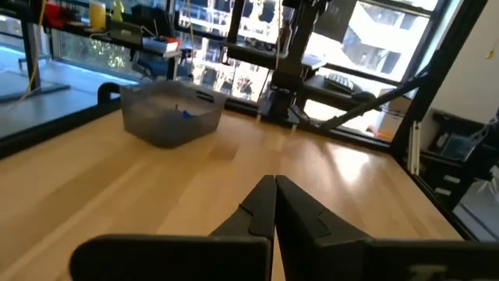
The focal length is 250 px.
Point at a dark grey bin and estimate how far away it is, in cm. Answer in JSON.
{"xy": [175, 97], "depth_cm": 64.9}
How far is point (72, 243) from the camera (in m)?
0.26
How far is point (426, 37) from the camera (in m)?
3.22
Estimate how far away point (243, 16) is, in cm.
126.5
